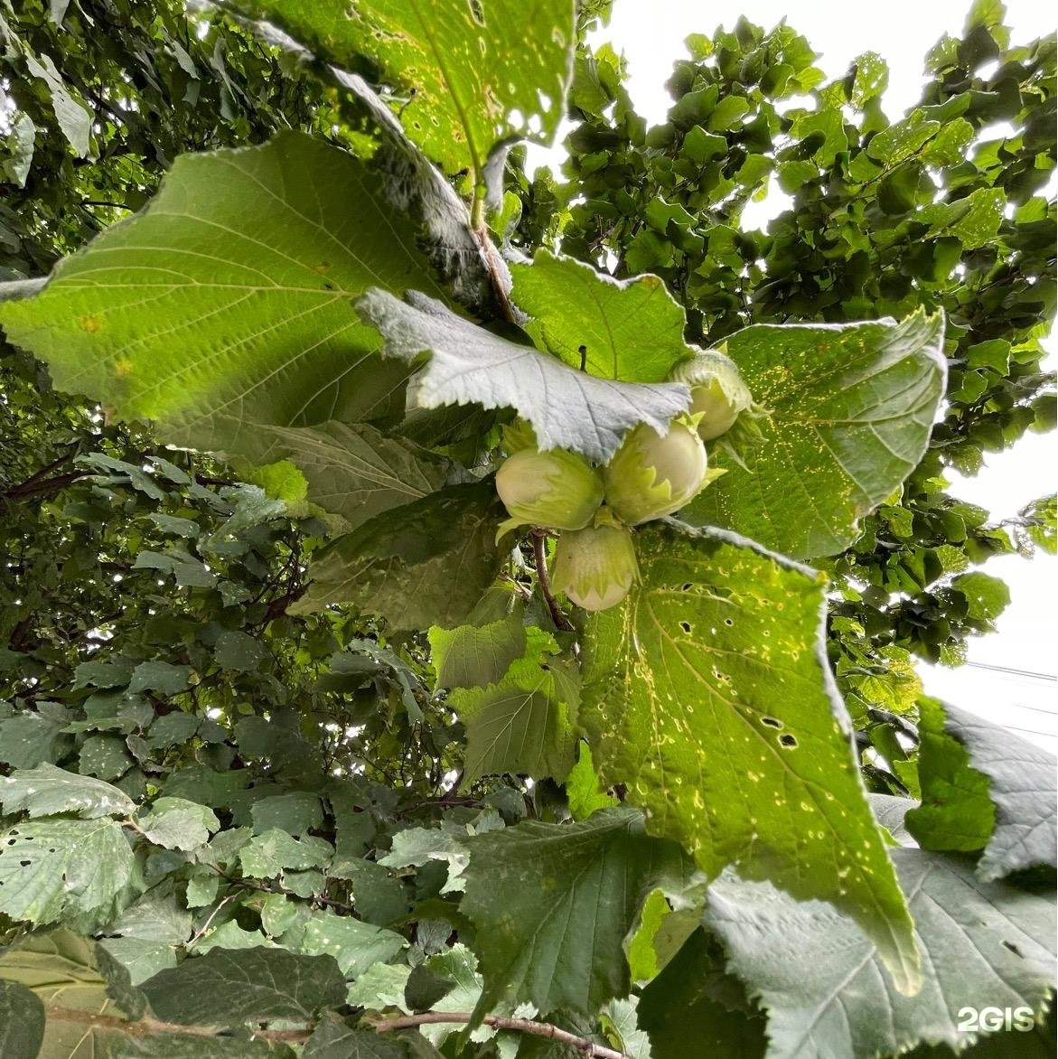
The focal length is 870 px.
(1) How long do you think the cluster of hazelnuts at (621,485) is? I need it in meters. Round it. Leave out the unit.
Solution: 0.05
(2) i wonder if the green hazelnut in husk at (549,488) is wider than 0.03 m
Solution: No.
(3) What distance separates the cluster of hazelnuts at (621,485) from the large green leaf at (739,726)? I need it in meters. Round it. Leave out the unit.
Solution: 0.05
